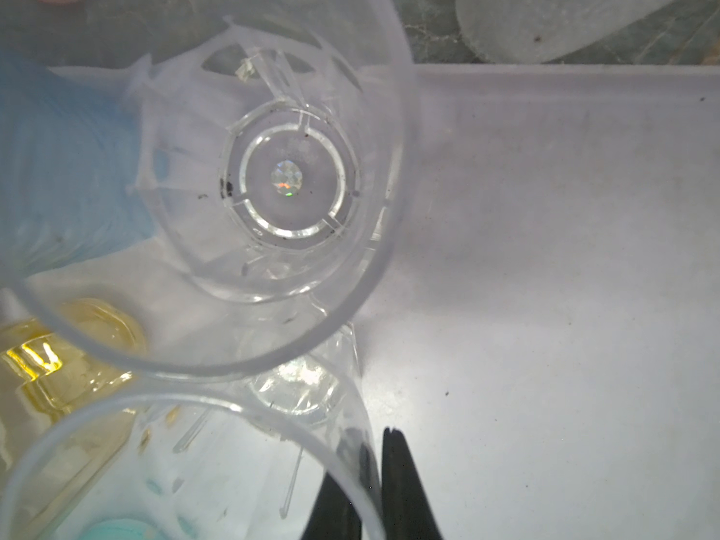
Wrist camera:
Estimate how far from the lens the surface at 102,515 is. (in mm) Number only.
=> 168
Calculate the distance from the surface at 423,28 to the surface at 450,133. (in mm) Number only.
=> 43
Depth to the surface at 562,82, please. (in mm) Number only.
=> 134
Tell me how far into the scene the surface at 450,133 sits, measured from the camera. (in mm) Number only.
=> 140
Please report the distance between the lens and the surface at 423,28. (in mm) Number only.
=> 136
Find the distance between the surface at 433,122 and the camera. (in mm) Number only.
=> 139
